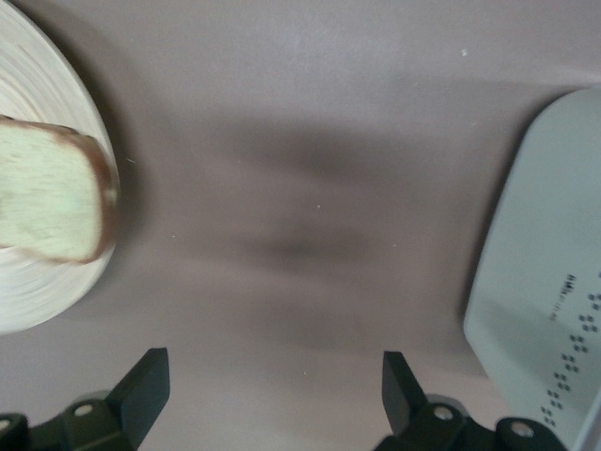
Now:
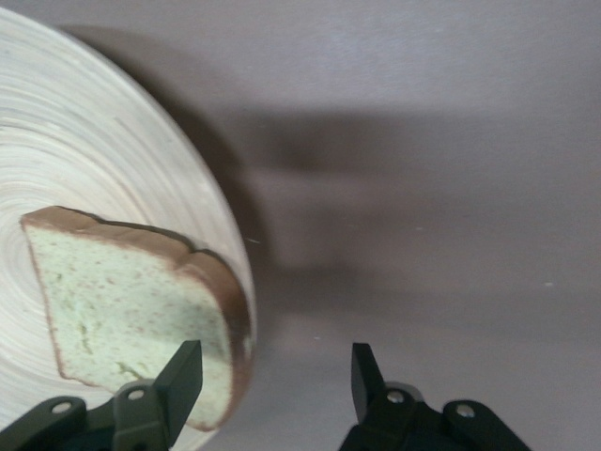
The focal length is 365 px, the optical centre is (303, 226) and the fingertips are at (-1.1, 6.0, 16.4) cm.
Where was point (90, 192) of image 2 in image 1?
[2, 105]
